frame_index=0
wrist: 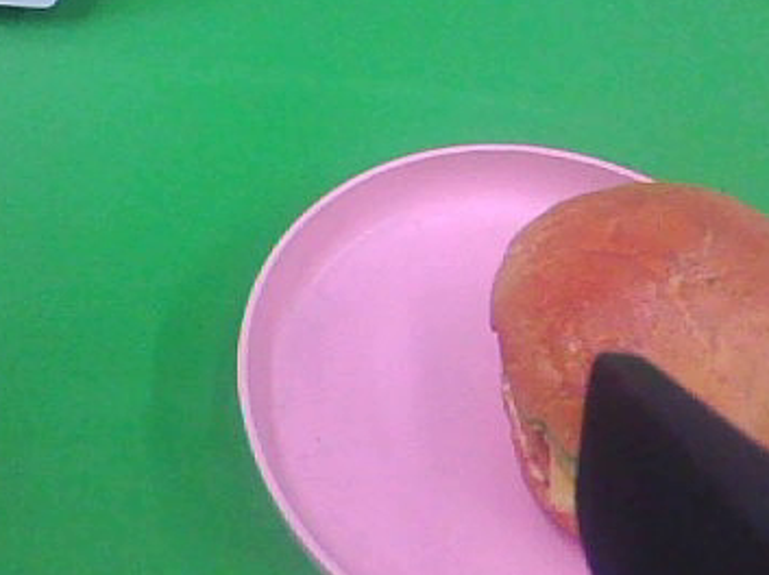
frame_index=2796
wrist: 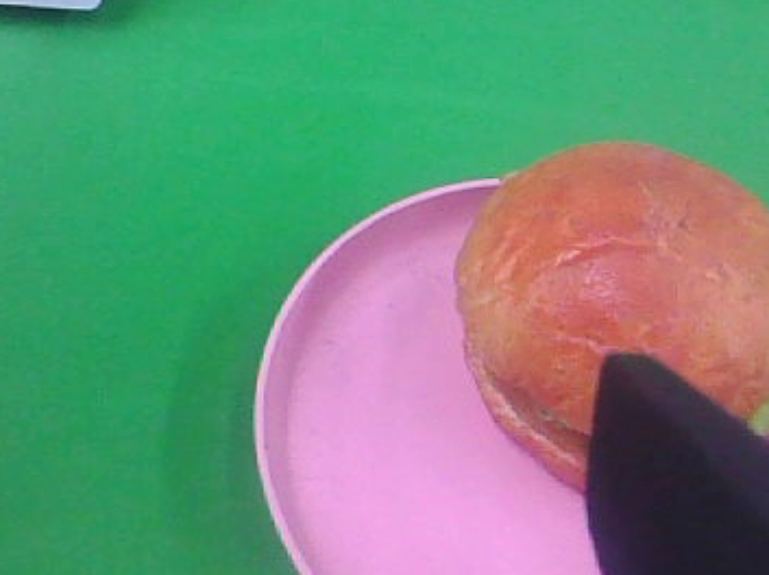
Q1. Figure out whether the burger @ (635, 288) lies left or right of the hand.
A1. Pretty sure it's right.

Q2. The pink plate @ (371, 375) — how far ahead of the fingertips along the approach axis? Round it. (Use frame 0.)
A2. About 0.24 m, forward only.

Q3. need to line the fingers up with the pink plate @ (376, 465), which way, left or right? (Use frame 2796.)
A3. The answer is right.

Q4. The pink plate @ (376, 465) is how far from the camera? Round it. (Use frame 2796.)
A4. 0.38 m, roughly.

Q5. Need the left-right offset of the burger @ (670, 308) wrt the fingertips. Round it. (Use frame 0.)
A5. Roughly 0.11 m to the right.

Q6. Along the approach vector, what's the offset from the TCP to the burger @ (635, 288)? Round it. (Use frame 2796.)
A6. The burger @ (635, 288): 0.18 m.

